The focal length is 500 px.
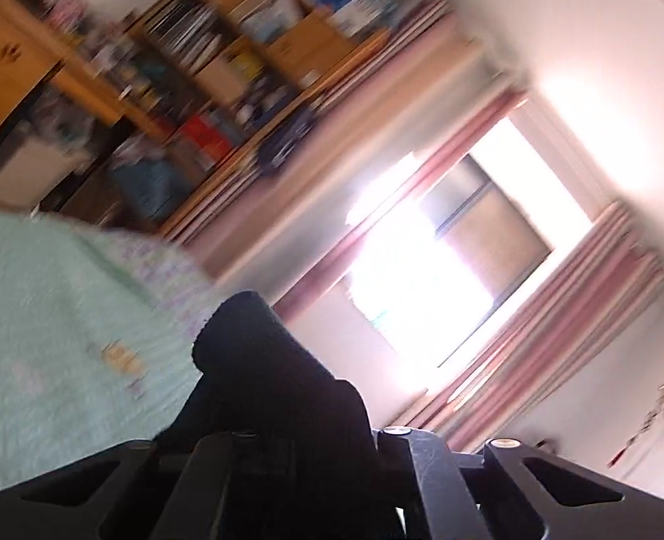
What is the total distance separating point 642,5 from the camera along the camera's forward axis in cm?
155.9

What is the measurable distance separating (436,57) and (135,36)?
168.8 cm

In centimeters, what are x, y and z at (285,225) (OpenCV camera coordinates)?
(-23.7, -22.8, 256.0)

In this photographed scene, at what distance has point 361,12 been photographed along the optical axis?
7.683 ft

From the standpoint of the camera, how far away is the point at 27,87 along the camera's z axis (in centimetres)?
127.8

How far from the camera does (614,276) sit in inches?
110.19

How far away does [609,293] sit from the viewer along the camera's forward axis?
2.777m

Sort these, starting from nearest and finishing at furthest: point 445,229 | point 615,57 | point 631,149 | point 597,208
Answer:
1. point 615,57
2. point 631,149
3. point 597,208
4. point 445,229

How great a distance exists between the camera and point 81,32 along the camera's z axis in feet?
6.079

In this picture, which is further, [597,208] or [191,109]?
[597,208]

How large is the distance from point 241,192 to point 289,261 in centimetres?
44.2

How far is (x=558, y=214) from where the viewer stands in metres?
3.151

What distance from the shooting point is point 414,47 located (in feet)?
8.776

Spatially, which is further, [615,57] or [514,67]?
[514,67]

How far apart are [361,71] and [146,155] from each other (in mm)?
1235

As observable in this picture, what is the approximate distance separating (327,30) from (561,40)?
1.216 meters

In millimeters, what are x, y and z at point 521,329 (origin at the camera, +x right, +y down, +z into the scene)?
(1094, 333, 2737)
